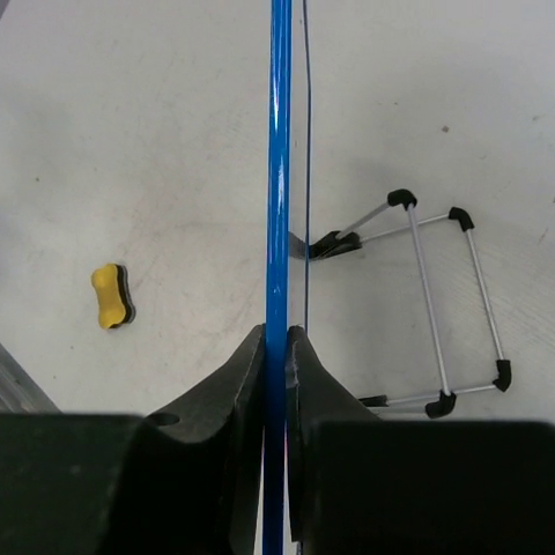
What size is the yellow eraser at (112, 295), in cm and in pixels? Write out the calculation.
Physical size ≈ 7.2 cm
Endpoints: (106, 265), (118, 325)
Size in pixels = sqrt((118 - 106)^2 + (325 - 265)^2) = 61 px
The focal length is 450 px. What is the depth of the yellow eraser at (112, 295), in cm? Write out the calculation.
Depth = focal length * physical size / size in pixels = 450 * 7.2 / 61 = 53.1 cm
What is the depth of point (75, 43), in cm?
62.1
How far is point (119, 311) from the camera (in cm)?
50.4
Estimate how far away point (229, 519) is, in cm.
6.6
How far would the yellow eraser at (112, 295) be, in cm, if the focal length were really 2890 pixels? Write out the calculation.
Depth = focal length * physical size / size in pixels = 2890 * 7.2 / 61 = 341.1 cm
